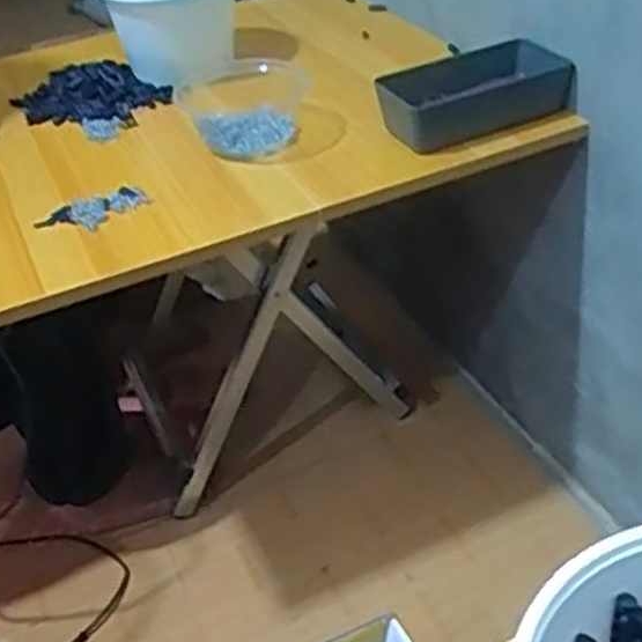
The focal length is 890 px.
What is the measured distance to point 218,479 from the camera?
1201 mm

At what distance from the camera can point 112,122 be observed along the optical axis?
0.978 meters

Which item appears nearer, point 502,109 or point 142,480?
point 502,109

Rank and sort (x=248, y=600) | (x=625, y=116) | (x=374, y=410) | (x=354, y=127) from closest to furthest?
1. (x=625, y=116)
2. (x=354, y=127)
3. (x=248, y=600)
4. (x=374, y=410)

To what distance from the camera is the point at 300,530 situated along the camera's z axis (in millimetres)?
1172

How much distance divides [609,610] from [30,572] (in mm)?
968

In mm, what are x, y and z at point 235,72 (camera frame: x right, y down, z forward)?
(-96, -279, 994)

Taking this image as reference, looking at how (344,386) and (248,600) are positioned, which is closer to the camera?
(248,600)

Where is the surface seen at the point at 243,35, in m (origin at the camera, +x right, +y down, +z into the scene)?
(-0.101, -0.371, 1.151)

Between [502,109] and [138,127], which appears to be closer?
[502,109]

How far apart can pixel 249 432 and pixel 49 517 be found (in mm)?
291

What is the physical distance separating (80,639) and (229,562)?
199 mm

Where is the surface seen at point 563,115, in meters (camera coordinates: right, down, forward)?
(0.244, -0.207, 0.894)

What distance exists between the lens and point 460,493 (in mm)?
1156

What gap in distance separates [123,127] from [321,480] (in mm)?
557

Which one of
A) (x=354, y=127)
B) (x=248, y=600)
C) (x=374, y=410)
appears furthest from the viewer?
(x=374, y=410)

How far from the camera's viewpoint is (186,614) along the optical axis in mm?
1084

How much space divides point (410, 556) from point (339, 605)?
0.107m

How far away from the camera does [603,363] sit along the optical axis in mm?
1025

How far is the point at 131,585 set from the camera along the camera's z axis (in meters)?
1.112

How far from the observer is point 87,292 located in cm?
74.6

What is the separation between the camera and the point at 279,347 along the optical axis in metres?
1.291
